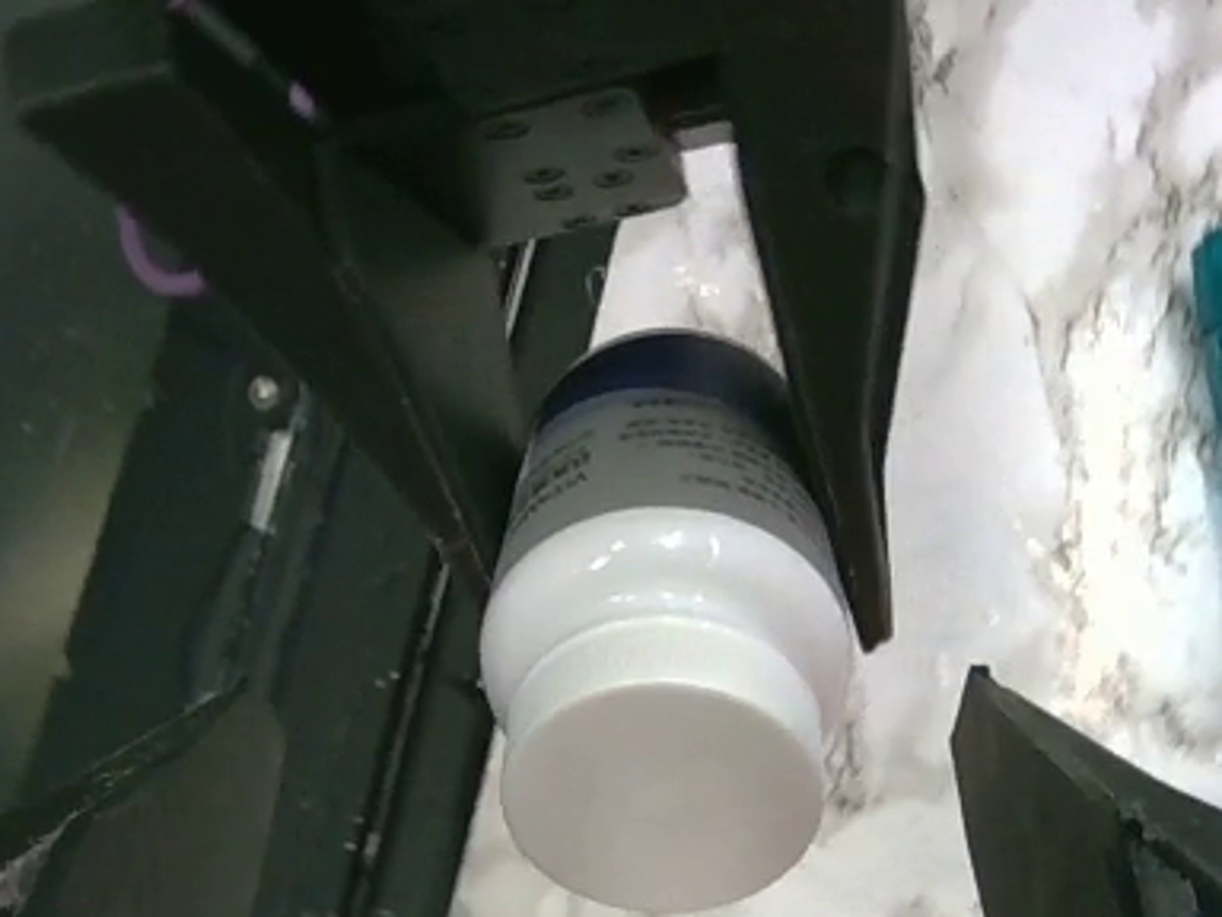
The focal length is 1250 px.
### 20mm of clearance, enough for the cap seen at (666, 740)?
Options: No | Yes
No

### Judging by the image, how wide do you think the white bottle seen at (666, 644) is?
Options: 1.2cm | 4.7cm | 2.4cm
4.7cm

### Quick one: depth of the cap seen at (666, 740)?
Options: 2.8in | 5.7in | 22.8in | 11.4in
5.7in

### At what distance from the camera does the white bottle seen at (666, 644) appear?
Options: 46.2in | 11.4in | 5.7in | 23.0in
5.7in

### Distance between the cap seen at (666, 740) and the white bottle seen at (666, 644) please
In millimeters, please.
11mm.

